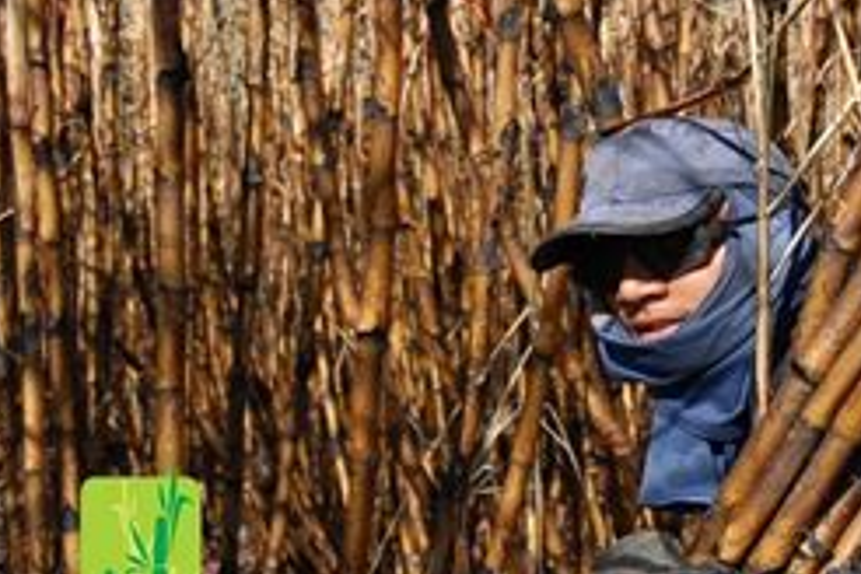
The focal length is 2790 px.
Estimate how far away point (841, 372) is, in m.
2.468
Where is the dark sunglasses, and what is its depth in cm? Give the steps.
Location: (649, 257)
Opposite edges: (575, 278), (729, 225)
Apparent span = √((729 − 575)² + (278 − 225)²) = 163 px
True span ≈ 16.0 cm
Distance from the camera = focal length × true span ÷ apparent span = 2790 × 16.0 ÷ 163 = 273.9 cm
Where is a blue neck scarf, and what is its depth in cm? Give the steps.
Location: (708, 362)
Opposite edges: (649, 505), (789, 204)
Apparent span = √((789 − 649)² + (505 − 204)²) = 332 px
True span ≈ 32.6 cm
Distance from the camera = focal length × true span ÷ apparent span = 2790 × 32.6 ÷ 332 = 274.0 cm
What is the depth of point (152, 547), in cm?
361.0
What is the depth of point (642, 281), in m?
2.754
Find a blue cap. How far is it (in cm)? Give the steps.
Location: (659, 183)
Opposite edges: (530, 257), (754, 138)
Apparent span = √((754 − 530)² + (257 − 138)²) = 254 px
True span ≈ 24.8 cm
Distance from the camera = focal length × true span ÷ apparent span = 2790 × 24.8 ÷ 254 = 272.4 cm
